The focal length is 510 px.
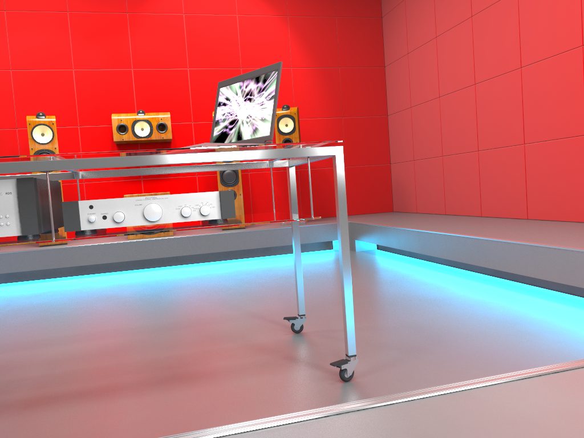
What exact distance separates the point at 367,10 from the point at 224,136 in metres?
3.96

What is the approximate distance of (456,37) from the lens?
3.98 meters

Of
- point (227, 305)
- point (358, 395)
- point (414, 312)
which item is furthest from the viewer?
point (227, 305)

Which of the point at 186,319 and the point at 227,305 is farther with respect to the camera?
the point at 227,305

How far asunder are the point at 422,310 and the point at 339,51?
3.57 m

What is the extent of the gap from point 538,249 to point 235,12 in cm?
372

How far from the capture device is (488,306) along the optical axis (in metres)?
2.18

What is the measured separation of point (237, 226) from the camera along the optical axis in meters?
4.36

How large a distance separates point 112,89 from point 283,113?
1565 mm

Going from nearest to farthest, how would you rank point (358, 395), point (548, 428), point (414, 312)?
1. point (548, 428)
2. point (358, 395)
3. point (414, 312)

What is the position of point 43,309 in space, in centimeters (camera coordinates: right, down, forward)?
(-137, 50, 279)

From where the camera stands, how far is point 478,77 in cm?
376

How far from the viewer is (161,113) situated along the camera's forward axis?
448cm

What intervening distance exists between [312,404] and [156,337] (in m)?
0.96

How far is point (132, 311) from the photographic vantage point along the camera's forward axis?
257 cm

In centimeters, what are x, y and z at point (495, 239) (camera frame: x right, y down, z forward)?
(99, 10, 246)

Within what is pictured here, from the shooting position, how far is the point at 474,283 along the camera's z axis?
2663 millimetres

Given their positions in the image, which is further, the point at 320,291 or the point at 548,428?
the point at 320,291

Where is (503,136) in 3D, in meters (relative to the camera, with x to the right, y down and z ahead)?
(1.48, -0.58, 3.54)

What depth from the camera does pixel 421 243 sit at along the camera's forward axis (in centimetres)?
318

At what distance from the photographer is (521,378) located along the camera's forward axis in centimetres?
77

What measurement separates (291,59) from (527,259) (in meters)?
3.39

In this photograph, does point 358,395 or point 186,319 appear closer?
point 358,395
